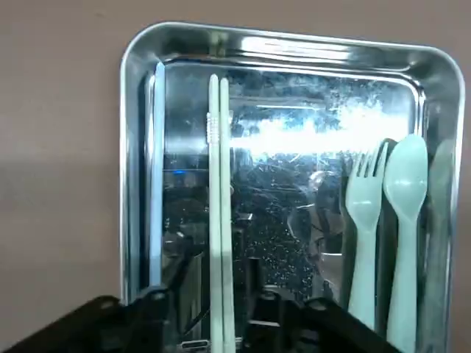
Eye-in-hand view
what's the forward distance to the chopsticks near [218, 220] from the fingertips along the gripper's pointing direction

22 mm

Lateral offset, tool tip to the chopsticks near [218, 220]?

3 mm left

What is the vertical displacement of the chopsticks near [218, 220] from the gripper axis in the end effector's frame?

24 mm up

